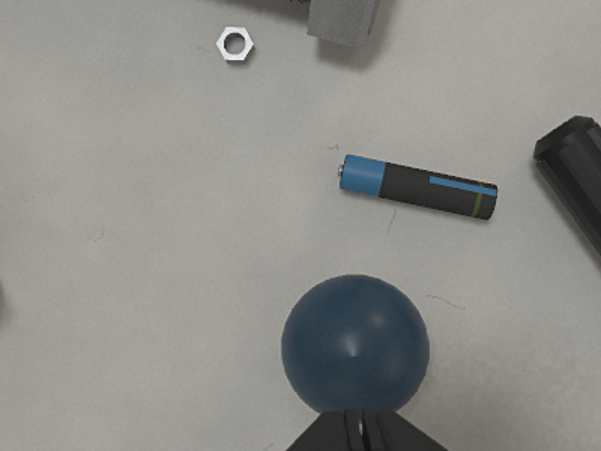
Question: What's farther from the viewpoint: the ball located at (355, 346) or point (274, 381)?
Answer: Point (274, 381)

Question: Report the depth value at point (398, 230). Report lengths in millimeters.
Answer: Approx. 206mm

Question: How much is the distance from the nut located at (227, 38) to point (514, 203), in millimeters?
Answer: Approx. 98mm

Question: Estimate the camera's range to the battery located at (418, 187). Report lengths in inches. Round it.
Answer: Approx. 8in

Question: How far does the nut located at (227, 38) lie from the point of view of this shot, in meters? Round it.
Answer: Approx. 0.21m

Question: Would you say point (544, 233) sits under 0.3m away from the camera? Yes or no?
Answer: Yes

